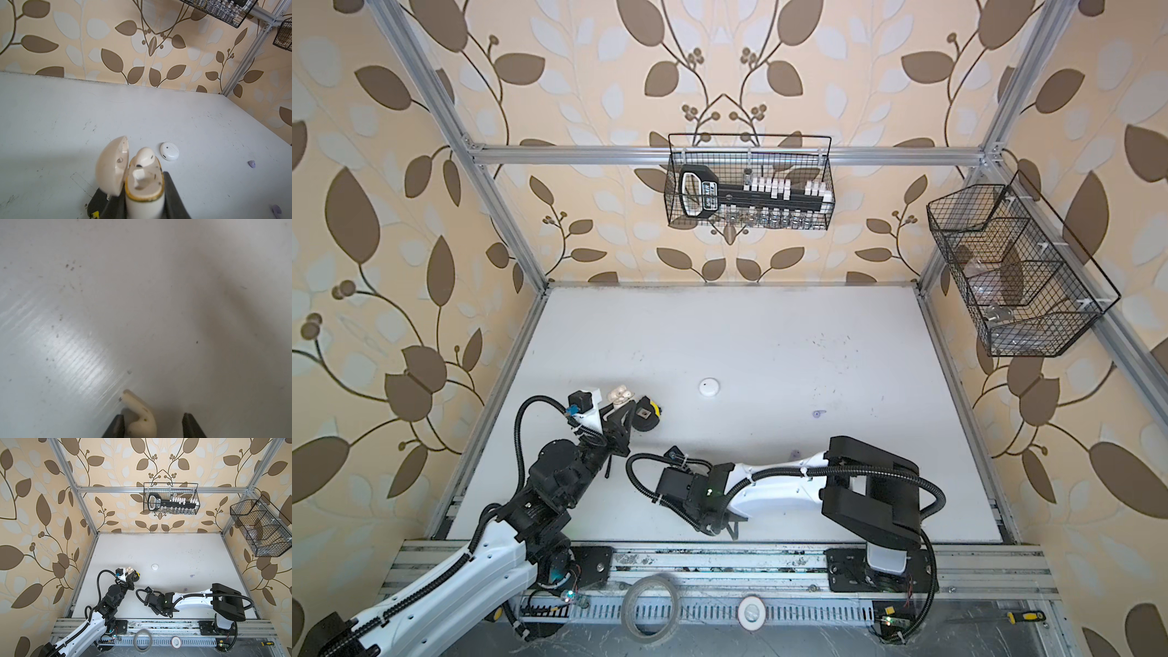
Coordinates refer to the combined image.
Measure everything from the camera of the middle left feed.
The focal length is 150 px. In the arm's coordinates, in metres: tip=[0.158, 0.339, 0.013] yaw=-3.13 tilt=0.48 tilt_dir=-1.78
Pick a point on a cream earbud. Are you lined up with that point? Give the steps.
Cream earbud: at (142, 421)
Going straight down, the gripper lands at: (152, 421)
Offset right in the picture ≈ -0.006 m
Offset up in the picture ≈ 0.000 m
Picture right, in the arm's axes = (cos(yaw), sin(yaw)) = (cos(-3.13), sin(-3.13)) = (-1.000, -0.012)
Picture up, in the arm's axes = (-sin(yaw), cos(yaw)) = (0.012, -1.000)
Move = offset right × picture right + offset up × picture up = -0.006 × (-1.000, -0.012) + 0.000 × (0.012, -1.000) = (0.006, 0.000) m
Target = tip + move = (0.158, 0.339) + (0.006, 0.000) = (0.164, 0.339) m
Length of the move = √(0.006² + 0.000²) = 0.006 m
Lined up (within 0.02 m)? 0.006 < 0.02, so yes
